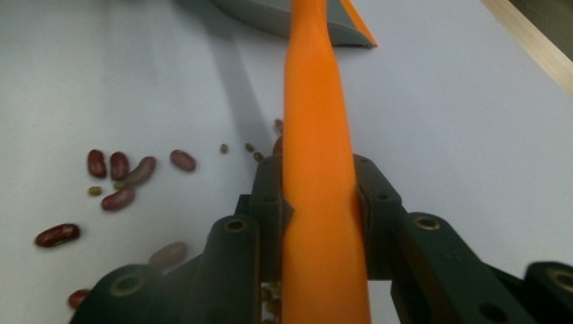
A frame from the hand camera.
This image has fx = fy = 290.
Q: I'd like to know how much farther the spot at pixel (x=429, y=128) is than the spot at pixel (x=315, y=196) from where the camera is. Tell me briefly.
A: 12.2 cm.
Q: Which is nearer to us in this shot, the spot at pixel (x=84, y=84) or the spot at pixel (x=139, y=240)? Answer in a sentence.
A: It's the spot at pixel (x=139, y=240).
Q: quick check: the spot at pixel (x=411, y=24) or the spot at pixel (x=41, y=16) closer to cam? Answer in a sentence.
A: I'd say the spot at pixel (x=41, y=16).
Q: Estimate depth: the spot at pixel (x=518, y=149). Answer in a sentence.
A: The depth is 20.8 cm.
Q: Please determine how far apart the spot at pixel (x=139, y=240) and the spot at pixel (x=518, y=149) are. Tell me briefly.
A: About 24.8 cm.
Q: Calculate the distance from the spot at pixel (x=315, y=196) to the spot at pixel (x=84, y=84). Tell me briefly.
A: Estimated: 16.4 cm.
